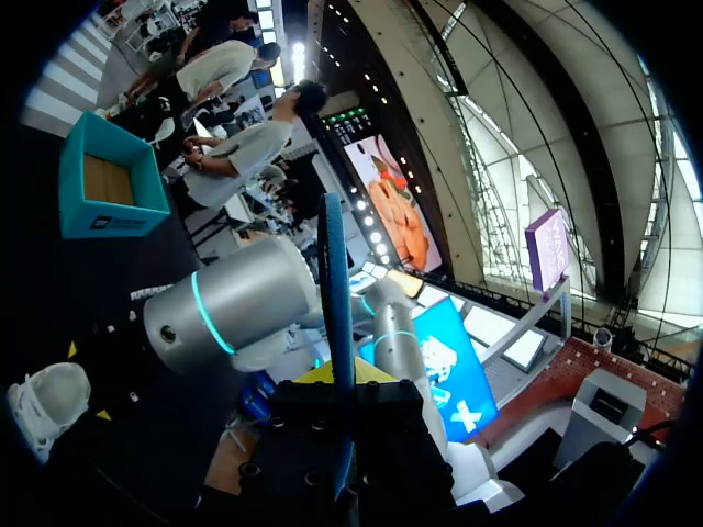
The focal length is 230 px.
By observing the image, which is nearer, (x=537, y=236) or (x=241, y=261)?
(x=241, y=261)

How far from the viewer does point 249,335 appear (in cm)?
20.4

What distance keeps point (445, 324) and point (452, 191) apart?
18.899ft

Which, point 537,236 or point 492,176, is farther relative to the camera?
point 492,176

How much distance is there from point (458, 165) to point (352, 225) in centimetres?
367.0

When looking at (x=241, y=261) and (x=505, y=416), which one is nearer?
(x=241, y=261)

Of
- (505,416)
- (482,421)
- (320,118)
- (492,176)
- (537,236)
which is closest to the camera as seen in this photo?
(482,421)

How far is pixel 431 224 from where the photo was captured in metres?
6.637

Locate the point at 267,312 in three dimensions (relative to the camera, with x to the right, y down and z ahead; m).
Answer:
(-0.076, 0.040, 0.205)

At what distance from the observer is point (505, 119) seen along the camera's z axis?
3.785m

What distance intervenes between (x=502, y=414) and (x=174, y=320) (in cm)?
262.2

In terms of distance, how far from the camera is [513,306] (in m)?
3.736

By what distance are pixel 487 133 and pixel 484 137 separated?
0.518 ft

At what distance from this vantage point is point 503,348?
157.3 cm

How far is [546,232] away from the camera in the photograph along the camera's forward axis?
1449mm

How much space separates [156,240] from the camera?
1.997 feet

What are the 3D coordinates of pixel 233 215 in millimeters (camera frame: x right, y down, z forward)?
(-1012, -464, 1811)

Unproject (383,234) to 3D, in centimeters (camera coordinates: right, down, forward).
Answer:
(102.4, -103.4, 685.4)

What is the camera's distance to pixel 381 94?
5.565 meters

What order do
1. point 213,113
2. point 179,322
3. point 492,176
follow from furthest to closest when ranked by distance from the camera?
point 492,176
point 213,113
point 179,322

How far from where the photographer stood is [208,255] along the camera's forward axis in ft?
7.624

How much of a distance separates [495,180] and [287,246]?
6.634 m

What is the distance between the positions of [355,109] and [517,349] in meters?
7.738
